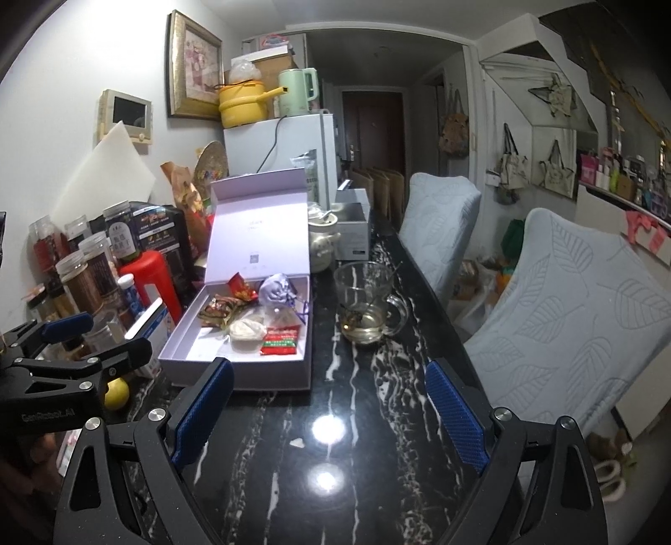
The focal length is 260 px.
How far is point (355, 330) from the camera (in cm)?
39.1
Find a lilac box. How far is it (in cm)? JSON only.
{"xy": [259, 229], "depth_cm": 53.2}
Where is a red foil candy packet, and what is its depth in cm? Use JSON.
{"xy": [241, 290], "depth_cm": 46.8}
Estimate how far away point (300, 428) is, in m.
0.278
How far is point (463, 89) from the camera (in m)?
1.485
